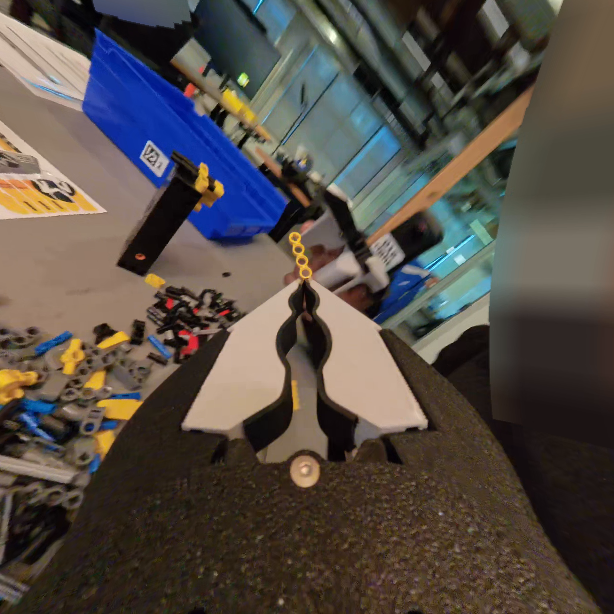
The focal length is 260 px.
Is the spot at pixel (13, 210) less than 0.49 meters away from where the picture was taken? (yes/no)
Yes
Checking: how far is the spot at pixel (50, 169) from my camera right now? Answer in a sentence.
It's 0.259 meters away.
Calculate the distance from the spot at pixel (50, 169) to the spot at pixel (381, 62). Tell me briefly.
About 5.584 meters apart.
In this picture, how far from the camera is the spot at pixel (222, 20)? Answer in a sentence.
Its depth is about 4.357 meters.
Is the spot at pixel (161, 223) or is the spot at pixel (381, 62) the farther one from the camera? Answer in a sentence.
I'd go with the spot at pixel (381, 62).
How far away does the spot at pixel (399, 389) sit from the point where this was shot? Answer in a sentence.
It's 0.073 meters away.
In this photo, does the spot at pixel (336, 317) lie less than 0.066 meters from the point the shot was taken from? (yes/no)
No
